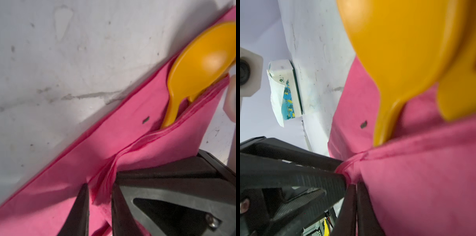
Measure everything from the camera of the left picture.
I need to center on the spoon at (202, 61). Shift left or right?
Hmm, right.
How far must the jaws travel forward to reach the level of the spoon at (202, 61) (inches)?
Approx. 0.9 inches.
